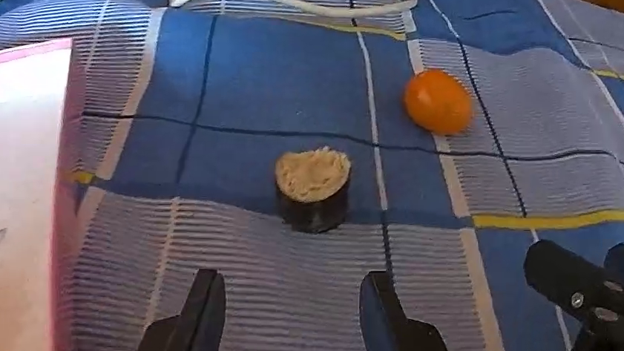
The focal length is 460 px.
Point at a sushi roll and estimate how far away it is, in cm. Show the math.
Pixel: (312, 179)
Edge pixels: (310, 150), (317, 232)
Apparent span = √((317 - 310)² + (232 - 150)²) = 82 px
True span ≈ 3.5 cm
Distance = focal length · true span / apparent span = 460 · 3.5 / 82 = 19.6 cm
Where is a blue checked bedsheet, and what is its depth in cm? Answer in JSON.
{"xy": [609, 129], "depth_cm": 26.7}
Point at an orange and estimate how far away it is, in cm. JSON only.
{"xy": [435, 99], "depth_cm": 23.6}
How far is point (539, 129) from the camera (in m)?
0.257
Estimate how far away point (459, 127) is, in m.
0.240
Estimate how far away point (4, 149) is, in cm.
20.1
